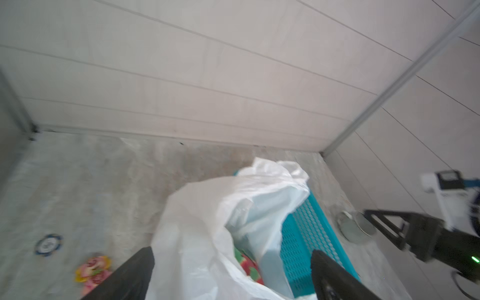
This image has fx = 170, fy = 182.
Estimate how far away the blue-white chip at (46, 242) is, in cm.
34.9
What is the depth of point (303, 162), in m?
0.800
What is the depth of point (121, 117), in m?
0.535
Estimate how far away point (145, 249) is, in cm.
8.9
